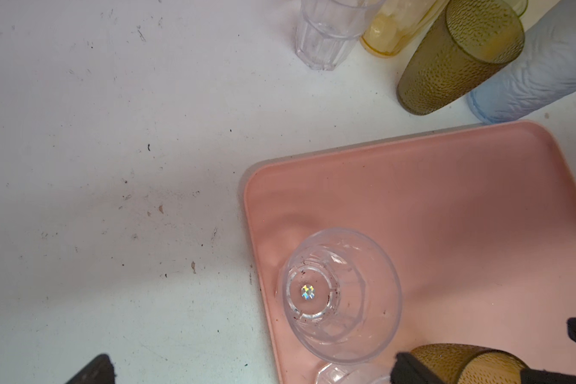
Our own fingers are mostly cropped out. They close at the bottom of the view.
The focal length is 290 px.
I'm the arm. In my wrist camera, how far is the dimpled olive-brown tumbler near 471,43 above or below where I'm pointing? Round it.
up: 0.10 meters
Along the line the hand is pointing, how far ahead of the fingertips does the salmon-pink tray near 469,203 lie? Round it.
0.22 meters
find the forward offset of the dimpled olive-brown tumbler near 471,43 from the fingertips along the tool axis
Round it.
0.25 meters
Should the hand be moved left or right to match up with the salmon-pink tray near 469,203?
right
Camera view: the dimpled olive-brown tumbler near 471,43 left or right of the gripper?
right
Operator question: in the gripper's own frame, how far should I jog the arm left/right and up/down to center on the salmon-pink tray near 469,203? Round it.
right: 0.24 meters / down: 0.05 meters
